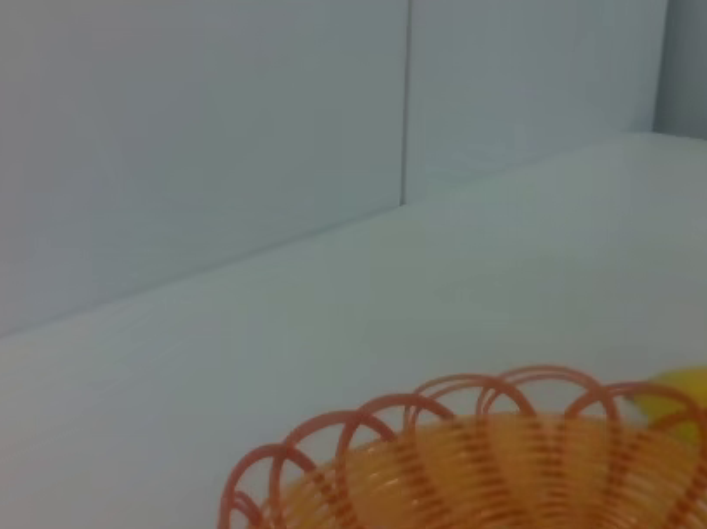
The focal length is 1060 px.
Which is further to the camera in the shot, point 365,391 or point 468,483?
point 365,391

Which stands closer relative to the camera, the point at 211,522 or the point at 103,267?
the point at 211,522

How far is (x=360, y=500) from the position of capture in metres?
0.32

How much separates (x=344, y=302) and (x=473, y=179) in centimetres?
26.7

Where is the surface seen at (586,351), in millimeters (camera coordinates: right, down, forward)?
(110, 41, 509)

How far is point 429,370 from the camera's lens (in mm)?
484

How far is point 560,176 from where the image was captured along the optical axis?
82.1 cm

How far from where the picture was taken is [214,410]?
17.32 inches

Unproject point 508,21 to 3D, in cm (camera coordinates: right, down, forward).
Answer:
(11.0, -17.4, 76.8)

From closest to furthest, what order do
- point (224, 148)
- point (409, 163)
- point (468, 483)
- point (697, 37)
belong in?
point (468, 483), point (224, 148), point (409, 163), point (697, 37)

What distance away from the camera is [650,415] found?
1.422 feet

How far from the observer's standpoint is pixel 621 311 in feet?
1.83

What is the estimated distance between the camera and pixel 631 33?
91.4cm

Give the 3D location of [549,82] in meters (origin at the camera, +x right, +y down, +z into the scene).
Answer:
(0.152, -0.142, 0.836)

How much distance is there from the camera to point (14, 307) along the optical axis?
50.6cm

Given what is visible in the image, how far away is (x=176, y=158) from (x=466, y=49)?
0.26 meters

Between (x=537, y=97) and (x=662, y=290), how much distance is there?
0.28 metres

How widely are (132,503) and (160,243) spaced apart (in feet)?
0.72

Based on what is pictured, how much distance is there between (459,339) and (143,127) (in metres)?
0.19

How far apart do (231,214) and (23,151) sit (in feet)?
0.48

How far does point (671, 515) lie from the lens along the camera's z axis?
1.117 ft

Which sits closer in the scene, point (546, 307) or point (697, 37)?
point (546, 307)

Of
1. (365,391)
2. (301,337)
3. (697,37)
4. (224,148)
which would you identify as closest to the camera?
(365,391)
